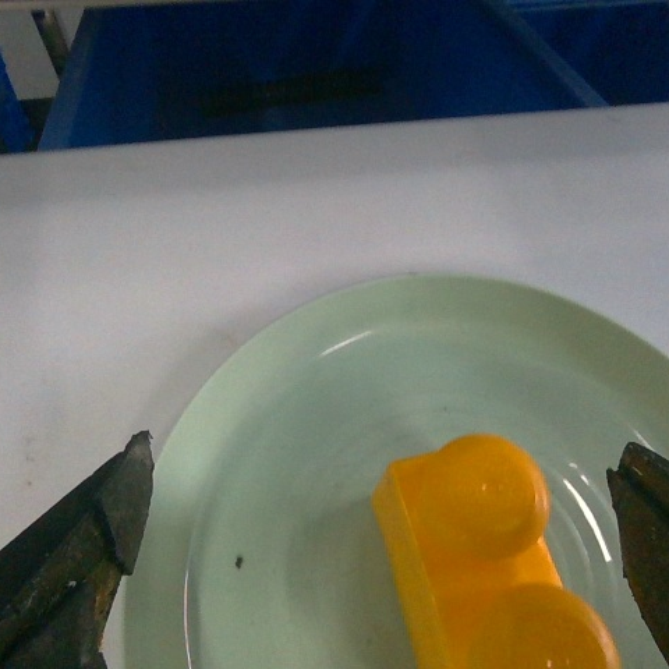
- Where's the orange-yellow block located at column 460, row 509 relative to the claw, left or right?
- right
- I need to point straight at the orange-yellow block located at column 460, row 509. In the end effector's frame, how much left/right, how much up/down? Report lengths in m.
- right by 0.019 m; down by 0.020 m
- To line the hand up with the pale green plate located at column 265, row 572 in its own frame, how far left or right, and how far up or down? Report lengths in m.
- left by 0.027 m; down by 0.067 m
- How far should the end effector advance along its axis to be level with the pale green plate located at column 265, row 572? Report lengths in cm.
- 3.0 cm
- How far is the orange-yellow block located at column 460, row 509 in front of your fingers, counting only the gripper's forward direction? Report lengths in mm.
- 10 mm
